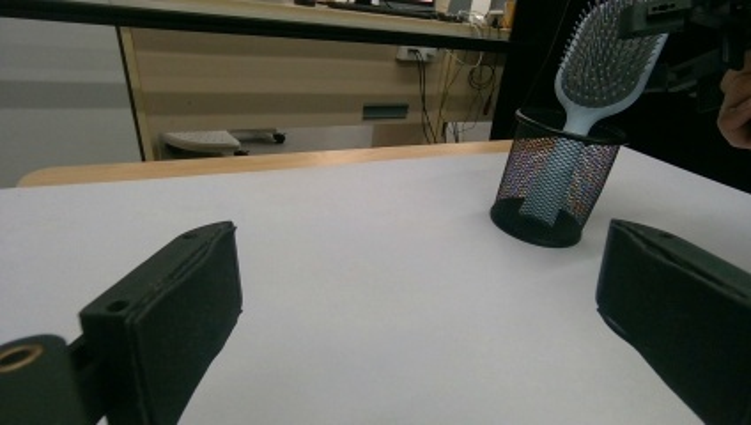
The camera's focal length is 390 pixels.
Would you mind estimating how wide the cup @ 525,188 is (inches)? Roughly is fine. 3
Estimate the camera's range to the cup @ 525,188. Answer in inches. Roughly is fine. 13
